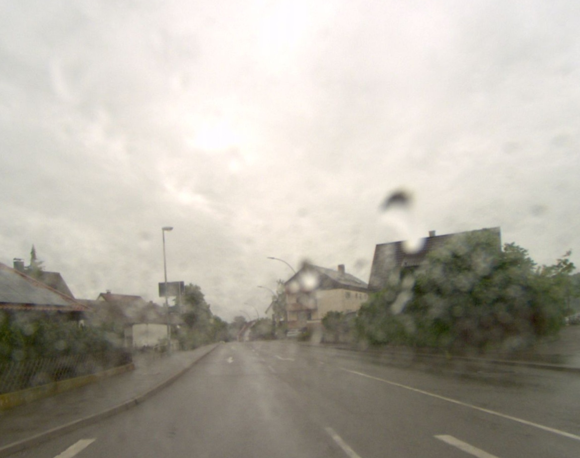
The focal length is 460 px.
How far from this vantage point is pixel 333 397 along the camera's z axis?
10.2 m

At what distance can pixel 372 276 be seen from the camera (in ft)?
135

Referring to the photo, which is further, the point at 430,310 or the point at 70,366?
the point at 430,310

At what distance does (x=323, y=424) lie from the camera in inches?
284

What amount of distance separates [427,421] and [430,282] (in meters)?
16.4

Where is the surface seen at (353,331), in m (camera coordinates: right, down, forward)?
(4.61, 7.63, 33.58)

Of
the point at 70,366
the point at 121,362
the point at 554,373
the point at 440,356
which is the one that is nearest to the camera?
the point at 70,366

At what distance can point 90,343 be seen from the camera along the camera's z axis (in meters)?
12.6

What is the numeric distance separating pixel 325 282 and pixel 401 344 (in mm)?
43397

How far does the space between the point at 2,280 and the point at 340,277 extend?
57387 mm

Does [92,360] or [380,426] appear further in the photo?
[92,360]

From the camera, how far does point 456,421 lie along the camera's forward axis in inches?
299

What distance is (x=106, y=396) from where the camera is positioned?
10023 millimetres

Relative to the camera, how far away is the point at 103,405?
8.87 metres

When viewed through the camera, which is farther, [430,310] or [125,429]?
[430,310]

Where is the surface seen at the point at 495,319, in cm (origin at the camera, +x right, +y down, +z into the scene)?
(923, 423, 2146)

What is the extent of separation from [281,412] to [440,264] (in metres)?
15.7

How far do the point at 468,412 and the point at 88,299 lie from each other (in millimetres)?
37172

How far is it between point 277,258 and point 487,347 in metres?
34.2

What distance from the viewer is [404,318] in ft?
84.2

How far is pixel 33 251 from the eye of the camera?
42525mm

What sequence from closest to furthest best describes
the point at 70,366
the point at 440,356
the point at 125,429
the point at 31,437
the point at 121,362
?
1. the point at 31,437
2. the point at 125,429
3. the point at 70,366
4. the point at 121,362
5. the point at 440,356

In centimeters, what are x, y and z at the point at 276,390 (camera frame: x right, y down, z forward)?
(-36, 414, 1127)
